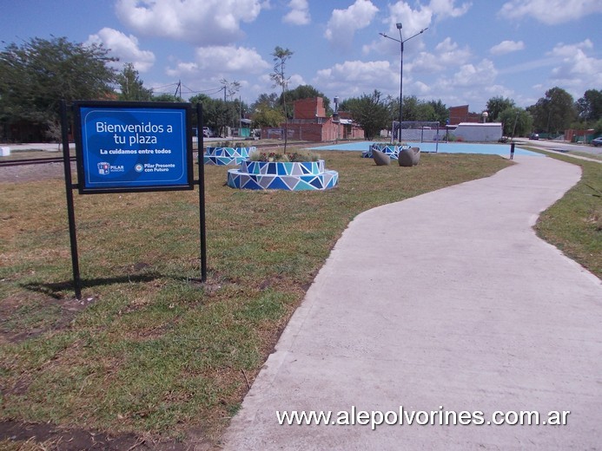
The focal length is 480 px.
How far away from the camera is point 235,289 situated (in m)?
4.79

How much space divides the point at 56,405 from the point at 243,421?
3.74 feet

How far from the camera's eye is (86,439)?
257 centimetres

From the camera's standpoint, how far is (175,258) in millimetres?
5930

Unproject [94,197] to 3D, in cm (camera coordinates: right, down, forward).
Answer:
(-506, -69, 1170)

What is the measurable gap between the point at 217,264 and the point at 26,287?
1989mm

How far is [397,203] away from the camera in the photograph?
10422 millimetres

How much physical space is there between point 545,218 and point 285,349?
22.5ft

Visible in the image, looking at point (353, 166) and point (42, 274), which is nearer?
point (42, 274)

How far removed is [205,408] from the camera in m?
2.81

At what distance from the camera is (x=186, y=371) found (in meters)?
3.20

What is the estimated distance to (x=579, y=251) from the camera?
21.1 ft

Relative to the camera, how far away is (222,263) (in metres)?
5.69

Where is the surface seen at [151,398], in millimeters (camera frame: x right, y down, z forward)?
(-904, 1048, 2893)

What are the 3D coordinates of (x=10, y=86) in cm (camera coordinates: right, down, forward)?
(-2529, -1215, 4169)

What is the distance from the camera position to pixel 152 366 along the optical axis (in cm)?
327

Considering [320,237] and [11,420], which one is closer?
[11,420]

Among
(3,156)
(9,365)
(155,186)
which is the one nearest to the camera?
(9,365)

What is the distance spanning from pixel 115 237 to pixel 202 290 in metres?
3.14

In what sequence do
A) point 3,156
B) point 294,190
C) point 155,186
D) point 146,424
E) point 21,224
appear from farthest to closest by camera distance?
point 3,156, point 294,190, point 21,224, point 155,186, point 146,424

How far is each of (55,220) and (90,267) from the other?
384 cm

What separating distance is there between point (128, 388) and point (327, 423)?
126cm

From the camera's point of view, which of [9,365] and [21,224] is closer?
[9,365]
